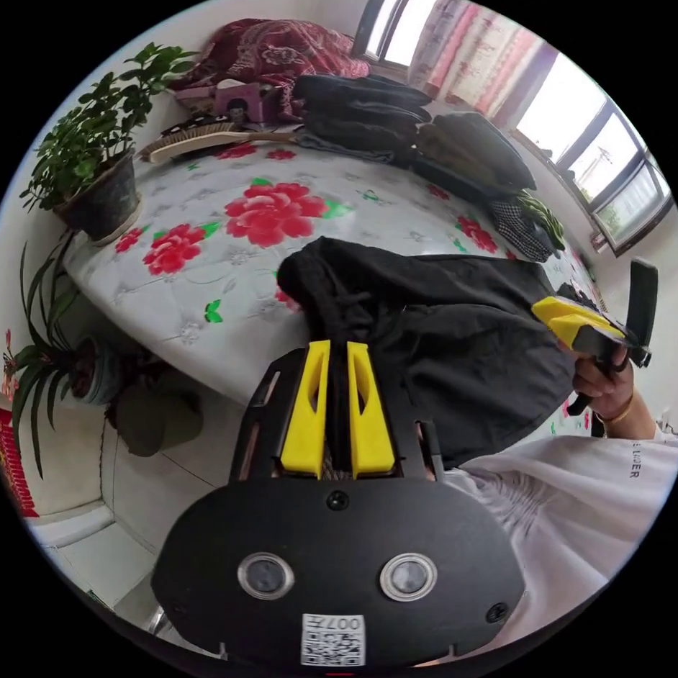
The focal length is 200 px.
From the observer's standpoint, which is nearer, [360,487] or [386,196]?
[360,487]

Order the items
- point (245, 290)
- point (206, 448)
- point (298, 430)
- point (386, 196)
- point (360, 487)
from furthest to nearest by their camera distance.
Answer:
point (206, 448) > point (386, 196) > point (245, 290) > point (298, 430) > point (360, 487)

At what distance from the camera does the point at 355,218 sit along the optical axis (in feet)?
1.147

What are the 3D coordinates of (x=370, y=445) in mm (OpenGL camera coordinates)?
(11, -38, -66)

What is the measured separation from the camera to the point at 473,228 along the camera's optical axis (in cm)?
45.2

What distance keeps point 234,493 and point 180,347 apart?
256mm

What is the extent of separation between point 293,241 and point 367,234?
134mm

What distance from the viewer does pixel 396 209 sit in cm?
38.9

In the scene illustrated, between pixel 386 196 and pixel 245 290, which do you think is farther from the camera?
pixel 386 196

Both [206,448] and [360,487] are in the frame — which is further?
[206,448]

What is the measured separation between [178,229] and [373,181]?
0.457m

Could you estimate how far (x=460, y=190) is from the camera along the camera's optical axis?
47.6cm

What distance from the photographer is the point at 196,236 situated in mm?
279

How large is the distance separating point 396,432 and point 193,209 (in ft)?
1.611

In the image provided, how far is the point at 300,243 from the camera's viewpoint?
1.001ft

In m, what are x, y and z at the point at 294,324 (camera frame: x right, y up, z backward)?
(-0.058, 0.019, -0.257)

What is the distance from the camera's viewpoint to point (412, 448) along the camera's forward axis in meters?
0.064

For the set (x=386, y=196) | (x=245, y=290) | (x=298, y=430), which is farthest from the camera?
(x=386, y=196)

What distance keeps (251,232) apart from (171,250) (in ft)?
0.495

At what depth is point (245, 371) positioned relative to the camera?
0.227 metres

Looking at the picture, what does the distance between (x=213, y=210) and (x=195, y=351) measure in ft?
0.929

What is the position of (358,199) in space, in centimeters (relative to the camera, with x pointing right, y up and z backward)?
(4.0, 29.7, -37.4)

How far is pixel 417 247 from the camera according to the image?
356 mm
